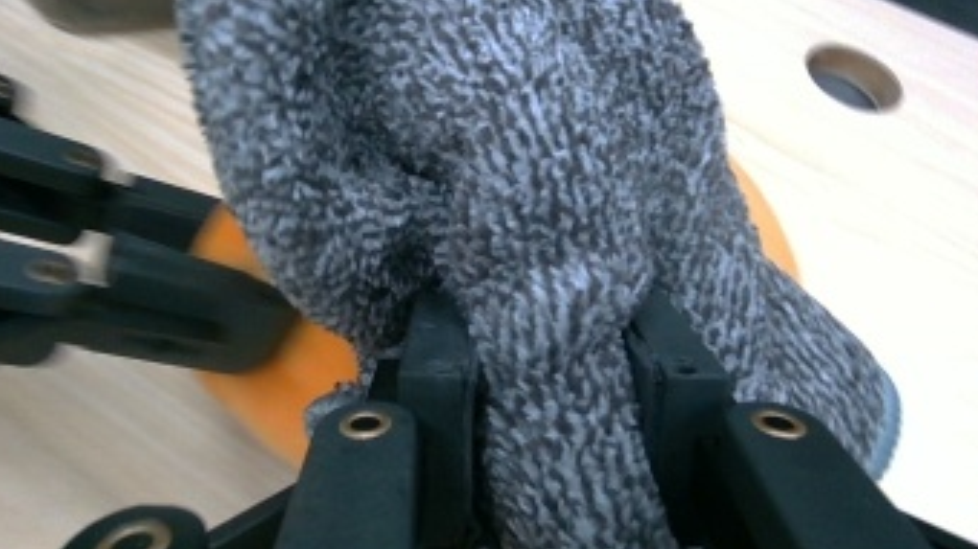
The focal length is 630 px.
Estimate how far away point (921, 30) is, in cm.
34.6
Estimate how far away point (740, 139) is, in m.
0.282
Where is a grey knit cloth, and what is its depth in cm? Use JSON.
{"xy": [455, 102], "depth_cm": 7.7}
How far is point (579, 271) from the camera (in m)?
0.077
